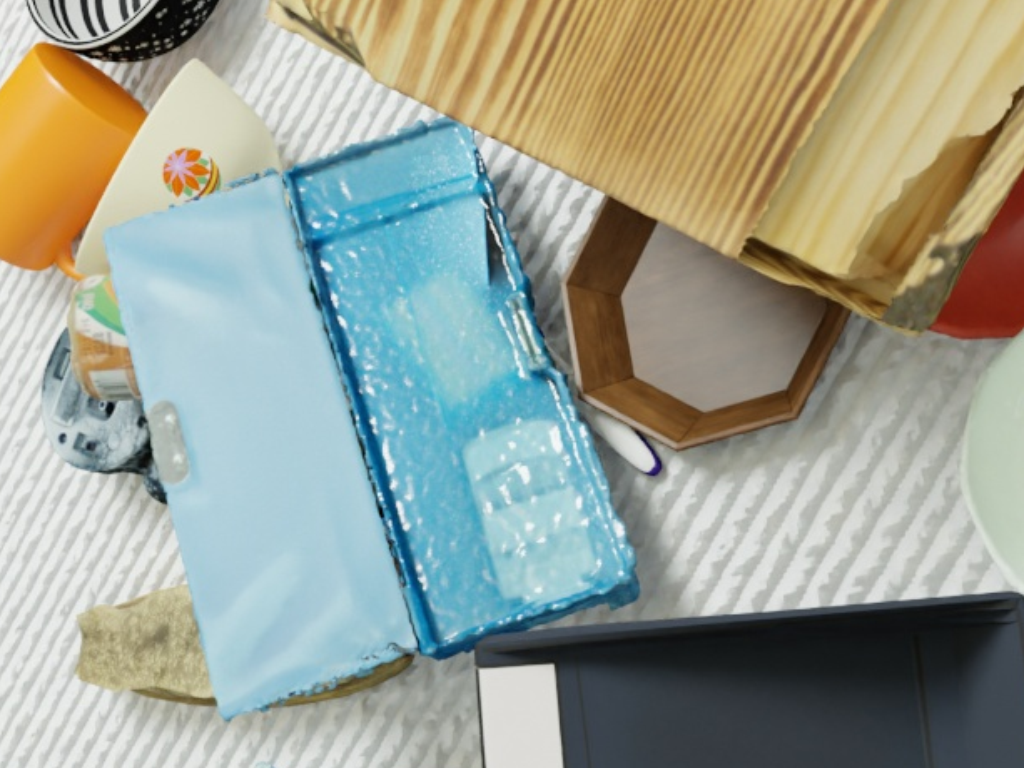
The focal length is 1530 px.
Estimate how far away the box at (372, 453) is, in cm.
63.5
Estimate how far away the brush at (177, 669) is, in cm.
70.4
